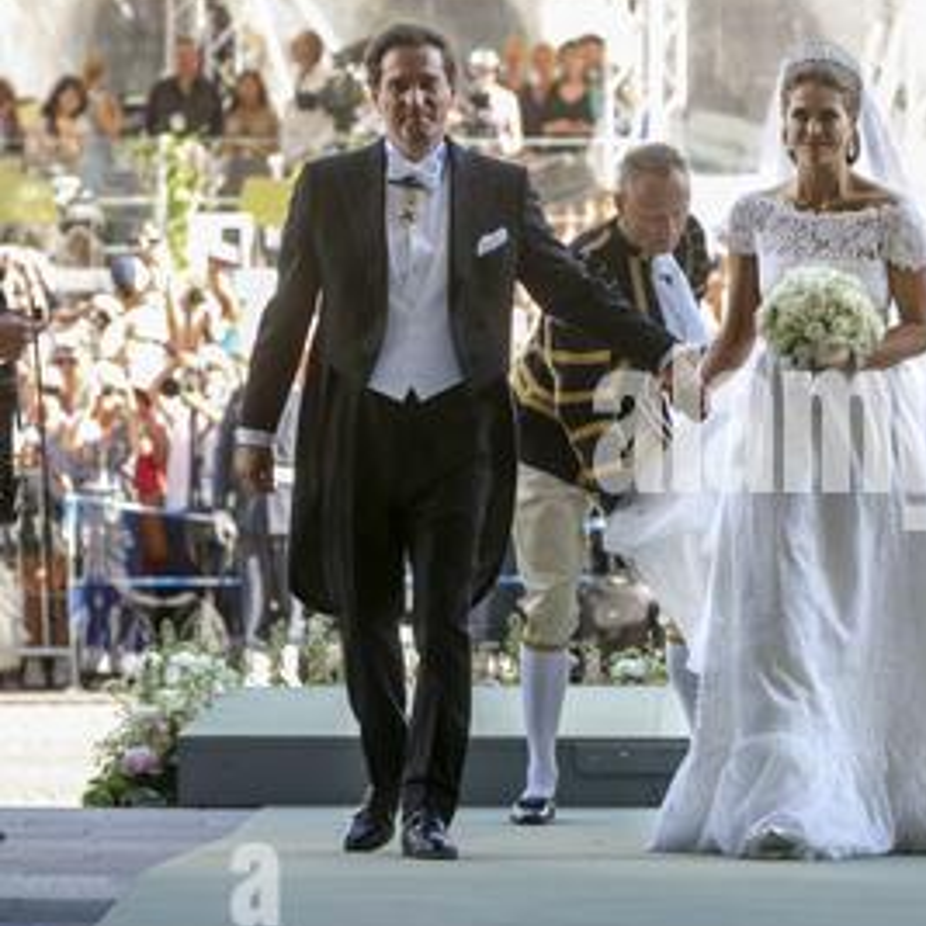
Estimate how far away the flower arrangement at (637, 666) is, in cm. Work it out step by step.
Edge pixels: (608, 671), (666, 670)
Real size ≈ 20.6 cm
Apparent size = √((666 - 608)² + (671 - 670)²) = 58 px
Focal length ≈ 4680 px
Distance from the camera = focal length · real size / apparent size = 4680 · 20.6 / 58 = 1662.2 cm
